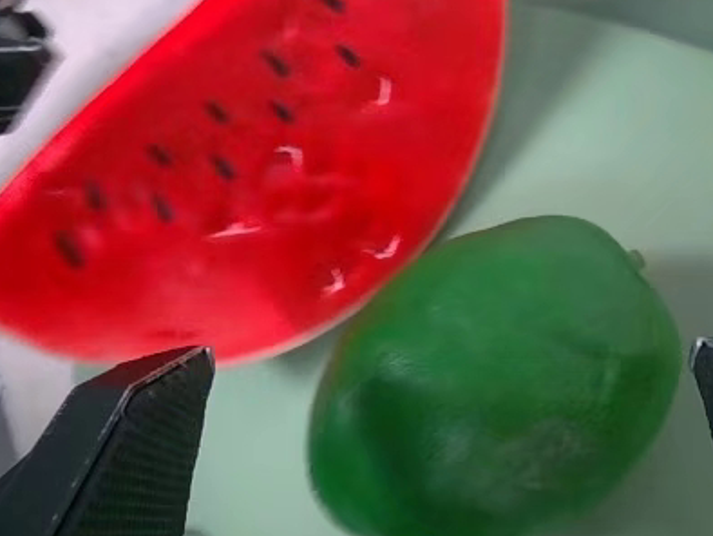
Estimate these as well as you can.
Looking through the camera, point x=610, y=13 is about 8in away.
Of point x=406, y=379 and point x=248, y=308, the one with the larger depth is point x=248, y=308.
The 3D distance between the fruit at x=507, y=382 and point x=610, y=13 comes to 5in.
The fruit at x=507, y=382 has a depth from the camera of 4in.
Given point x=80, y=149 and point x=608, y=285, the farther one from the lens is point x=80, y=149.
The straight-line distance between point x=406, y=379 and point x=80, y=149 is 4in.
